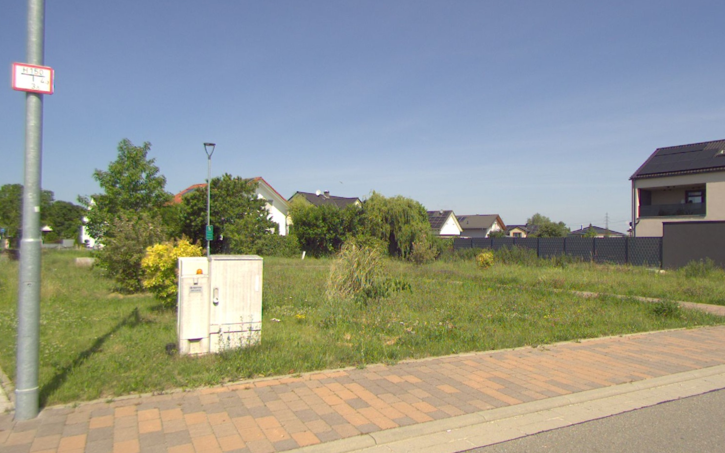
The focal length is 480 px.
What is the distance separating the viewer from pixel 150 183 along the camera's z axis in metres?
15.7

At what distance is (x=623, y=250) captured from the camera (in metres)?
34.7

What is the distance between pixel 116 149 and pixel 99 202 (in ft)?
5.82

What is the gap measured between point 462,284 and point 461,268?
6296 millimetres

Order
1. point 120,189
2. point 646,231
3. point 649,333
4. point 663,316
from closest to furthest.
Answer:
1. point 649,333
2. point 663,316
3. point 120,189
4. point 646,231

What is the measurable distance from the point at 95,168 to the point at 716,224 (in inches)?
1348

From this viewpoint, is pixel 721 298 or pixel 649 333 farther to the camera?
pixel 721 298

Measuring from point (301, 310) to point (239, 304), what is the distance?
291 cm

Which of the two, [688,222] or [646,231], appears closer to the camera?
[688,222]

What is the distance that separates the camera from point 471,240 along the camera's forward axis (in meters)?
44.4

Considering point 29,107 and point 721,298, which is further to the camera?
point 721,298

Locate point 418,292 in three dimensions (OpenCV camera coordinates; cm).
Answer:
(132, 149, 1132)

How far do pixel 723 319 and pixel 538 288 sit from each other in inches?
178

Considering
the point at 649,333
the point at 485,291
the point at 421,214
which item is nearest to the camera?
the point at 649,333

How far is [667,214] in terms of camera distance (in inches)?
1360

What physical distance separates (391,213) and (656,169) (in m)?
22.7

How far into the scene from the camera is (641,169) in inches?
1430

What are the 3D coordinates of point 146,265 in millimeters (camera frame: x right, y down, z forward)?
(-3550, 623, 8138)

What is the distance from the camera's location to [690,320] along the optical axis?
8252 millimetres

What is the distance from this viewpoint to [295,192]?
2209 inches

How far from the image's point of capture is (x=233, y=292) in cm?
569

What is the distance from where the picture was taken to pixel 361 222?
1830 inches

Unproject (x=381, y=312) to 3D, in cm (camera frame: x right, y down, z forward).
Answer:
(32, 140, 809)
